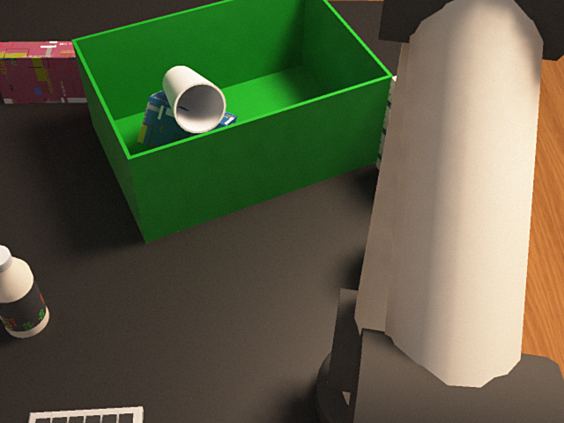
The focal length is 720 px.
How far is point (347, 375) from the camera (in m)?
0.721
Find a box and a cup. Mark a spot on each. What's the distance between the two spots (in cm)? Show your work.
Box: at (40, 73), depth ≈ 113.9 cm
Cup: at (194, 100), depth ≈ 104.1 cm
Difference across the image ≈ 26.4 cm
Depth difference = 113.9 − 104.1 = 9.8 cm
Total distance = √(difference across the image² + depth difference²) = √(26.4² + 9.8²) = 28.2 cm
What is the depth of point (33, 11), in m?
1.348
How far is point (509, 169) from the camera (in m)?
0.414
